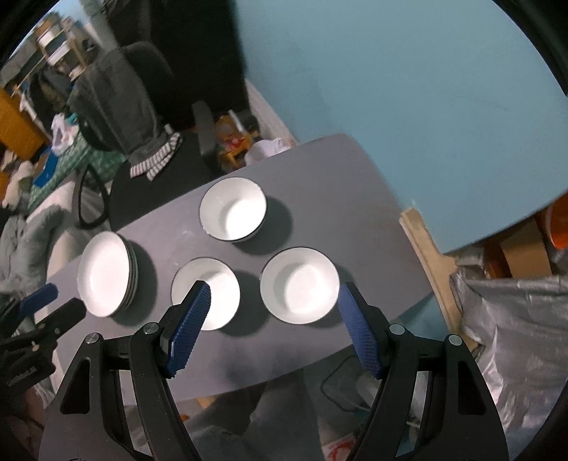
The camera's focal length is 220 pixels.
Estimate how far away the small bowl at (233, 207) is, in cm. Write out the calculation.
True size ≈ 11.2 cm
Opposite edges: (229, 241), (236, 176)
Size in the image = √((236 - 229)² + (241 - 176)²) = 65 px
Depth = focal length × true size / size in the image = 220 × 11.2 / 65 = 37.9 cm
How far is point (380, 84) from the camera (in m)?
0.270
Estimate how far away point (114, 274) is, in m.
0.353
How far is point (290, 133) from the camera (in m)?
0.787
